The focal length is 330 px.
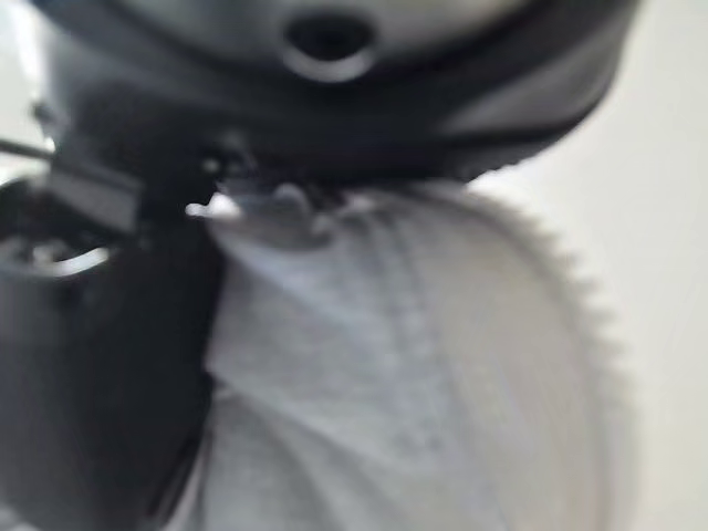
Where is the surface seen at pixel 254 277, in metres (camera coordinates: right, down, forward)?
(-0.021, 0.000, 0.072)

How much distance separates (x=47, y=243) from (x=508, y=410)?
3.59 inches

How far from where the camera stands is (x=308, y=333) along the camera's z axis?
2.85 inches

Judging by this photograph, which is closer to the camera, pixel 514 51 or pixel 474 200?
pixel 514 51

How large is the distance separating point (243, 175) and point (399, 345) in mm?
47

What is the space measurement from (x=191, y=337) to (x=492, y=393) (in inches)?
2.52

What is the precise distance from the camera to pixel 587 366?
112 mm

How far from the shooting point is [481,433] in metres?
0.070

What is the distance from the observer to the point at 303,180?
0.069m

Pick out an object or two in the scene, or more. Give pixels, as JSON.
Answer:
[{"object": "cloth", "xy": [420, 377]}]

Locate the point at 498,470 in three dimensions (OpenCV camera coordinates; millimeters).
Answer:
(32, 42, 73)

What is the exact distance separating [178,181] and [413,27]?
47 millimetres

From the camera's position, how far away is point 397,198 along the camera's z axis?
75mm

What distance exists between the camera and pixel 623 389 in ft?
0.511

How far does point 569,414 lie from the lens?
0.278 feet

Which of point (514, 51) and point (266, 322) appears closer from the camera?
point (514, 51)

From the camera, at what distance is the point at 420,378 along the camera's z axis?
0.069 m

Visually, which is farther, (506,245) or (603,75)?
(506,245)
